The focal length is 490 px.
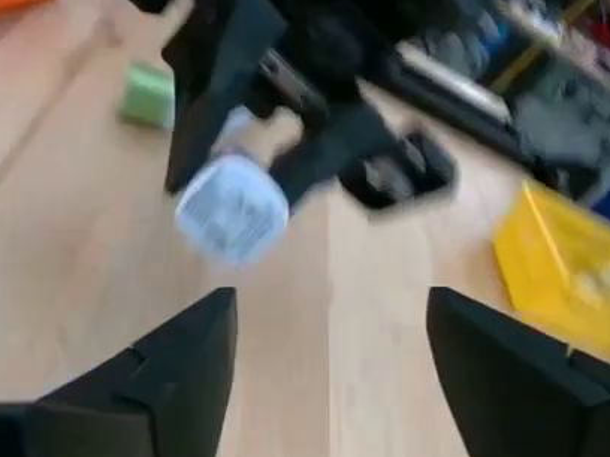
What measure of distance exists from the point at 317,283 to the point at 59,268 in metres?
0.15

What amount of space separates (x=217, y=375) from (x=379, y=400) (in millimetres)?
200

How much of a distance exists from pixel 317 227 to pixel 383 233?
0.202ft

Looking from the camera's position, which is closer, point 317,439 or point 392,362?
point 317,439

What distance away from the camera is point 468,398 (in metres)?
0.09

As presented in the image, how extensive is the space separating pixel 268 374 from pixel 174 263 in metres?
0.07

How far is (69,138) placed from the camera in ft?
0.88

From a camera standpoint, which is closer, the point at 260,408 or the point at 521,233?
the point at 260,408

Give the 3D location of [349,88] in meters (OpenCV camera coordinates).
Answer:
(0.019, -0.062, 0.215)

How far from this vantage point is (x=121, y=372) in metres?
0.07

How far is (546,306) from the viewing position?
0.37 meters

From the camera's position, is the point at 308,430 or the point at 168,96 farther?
the point at 168,96

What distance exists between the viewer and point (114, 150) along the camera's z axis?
280 millimetres

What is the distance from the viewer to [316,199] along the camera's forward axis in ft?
1.16

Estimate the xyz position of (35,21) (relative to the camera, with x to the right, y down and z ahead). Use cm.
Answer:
(-18.0, -13.8, 31.2)

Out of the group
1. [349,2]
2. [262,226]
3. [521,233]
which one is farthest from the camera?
[521,233]

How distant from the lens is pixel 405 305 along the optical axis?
33.1 cm

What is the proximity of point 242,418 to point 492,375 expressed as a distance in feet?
0.54

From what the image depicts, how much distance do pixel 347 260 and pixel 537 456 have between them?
259mm

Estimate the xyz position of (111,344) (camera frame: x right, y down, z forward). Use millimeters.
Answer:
(-85, 51, 209)

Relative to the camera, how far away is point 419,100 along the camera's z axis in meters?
0.55

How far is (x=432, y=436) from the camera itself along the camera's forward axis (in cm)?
27.2

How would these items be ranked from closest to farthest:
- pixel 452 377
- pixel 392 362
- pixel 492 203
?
pixel 452 377 < pixel 392 362 < pixel 492 203
